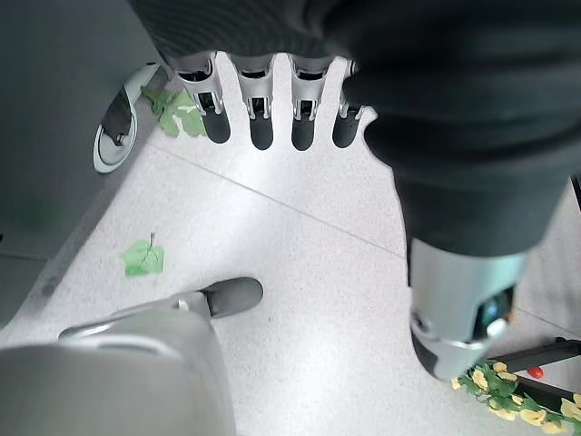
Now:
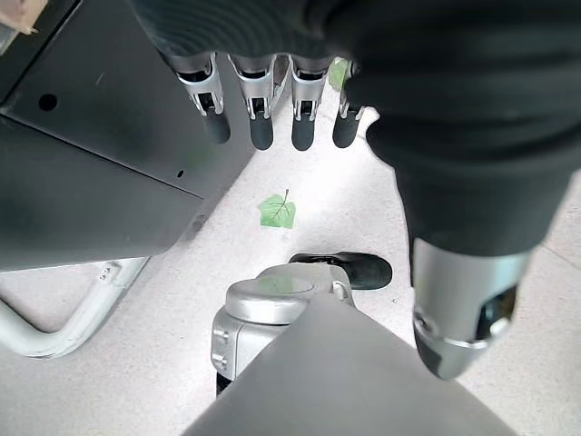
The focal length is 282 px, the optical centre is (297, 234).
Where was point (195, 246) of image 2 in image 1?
[48, 314]
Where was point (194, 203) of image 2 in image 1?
[32, 266]
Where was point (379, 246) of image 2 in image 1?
[252, 273]
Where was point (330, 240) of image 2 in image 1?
[205, 276]
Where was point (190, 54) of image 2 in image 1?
on the gripper
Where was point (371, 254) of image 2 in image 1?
[245, 282]
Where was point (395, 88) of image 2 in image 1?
on the gripper
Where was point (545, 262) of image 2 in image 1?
[385, 260]
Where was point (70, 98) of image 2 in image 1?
out of view
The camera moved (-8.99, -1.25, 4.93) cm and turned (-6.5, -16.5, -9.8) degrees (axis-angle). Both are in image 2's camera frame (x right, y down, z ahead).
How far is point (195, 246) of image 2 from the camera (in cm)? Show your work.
Match in image 1: (48, 314)
Lens distortion: small
Corrected for the turn = (48, 314) rotated by (6.5, 16.5, 9.8) degrees = (163, 241)
Shift in x = 163 - 195 = -32 px
Pixels from centre = 163 - 297 = -134 px
Depth = (focal length * move right - pixels from centre * move ahead) / shift = (282 * (-8.99) - (-134) * 4.93) / (-32) = (-2535.18 - (-660.62)) / (-32) = -1874.56 / (-32) = 58.6 cm
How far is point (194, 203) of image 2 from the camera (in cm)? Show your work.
Match in image 1: (32, 266)
Lens distortion: small
Corrected for the turn = (32, 266) rotated by (6.5, 16.5, 9.8) degrees = (156, 200)
Shift in x = 156 - 194 = -38 px
Pixels from centre = 156 - 297 = -141 px
Depth = (focal length * move right - pixels from centre * move ahead) / shift = (282 * (-8.99) - (-141) * 4.93) / (-38) = (-2535.18 - (-695.13)) / (-38) = -1840.05 / (-38) = 48.4 cm
